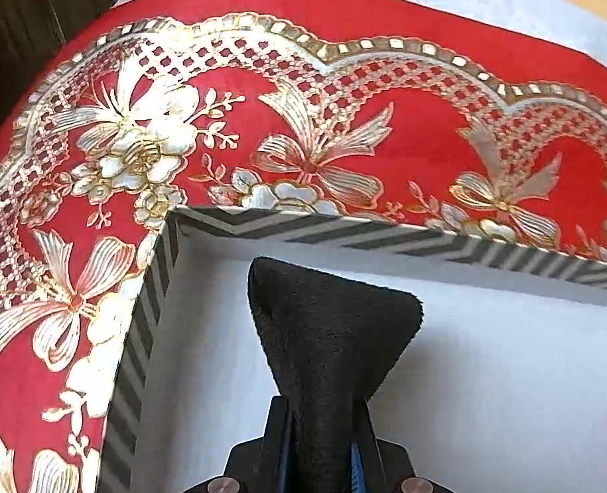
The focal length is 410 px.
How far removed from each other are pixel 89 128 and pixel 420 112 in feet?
0.619

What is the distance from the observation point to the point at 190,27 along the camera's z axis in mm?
225

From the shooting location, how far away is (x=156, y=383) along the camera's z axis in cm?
13.2

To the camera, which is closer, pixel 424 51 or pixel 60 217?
pixel 60 217

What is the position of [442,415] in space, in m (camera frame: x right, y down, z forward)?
(0.055, 0.065, 0.145)

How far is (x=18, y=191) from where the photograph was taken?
19.5 cm

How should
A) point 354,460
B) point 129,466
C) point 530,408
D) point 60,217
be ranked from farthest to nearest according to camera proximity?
point 60,217 > point 530,408 > point 129,466 > point 354,460

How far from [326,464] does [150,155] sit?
0.180 meters

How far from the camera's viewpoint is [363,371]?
11.4 centimetres

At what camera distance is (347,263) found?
16.7cm

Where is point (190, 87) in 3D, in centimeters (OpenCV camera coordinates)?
(-6.4, -9.3, 21.8)

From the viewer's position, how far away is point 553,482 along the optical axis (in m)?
0.130

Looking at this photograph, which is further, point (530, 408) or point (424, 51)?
point (424, 51)

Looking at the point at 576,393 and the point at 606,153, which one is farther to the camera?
the point at 606,153

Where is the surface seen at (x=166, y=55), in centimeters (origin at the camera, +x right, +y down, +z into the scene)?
(-8.3, -12.0, 22.2)

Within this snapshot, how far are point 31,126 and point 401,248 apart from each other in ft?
0.768

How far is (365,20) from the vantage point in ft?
0.734

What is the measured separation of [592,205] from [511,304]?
0.347 feet

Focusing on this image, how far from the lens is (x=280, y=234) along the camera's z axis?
156 mm

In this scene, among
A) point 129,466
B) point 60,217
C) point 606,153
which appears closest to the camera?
point 129,466

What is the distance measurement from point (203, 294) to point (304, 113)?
0.111 m

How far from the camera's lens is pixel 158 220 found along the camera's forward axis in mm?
188

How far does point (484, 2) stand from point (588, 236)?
17.3cm
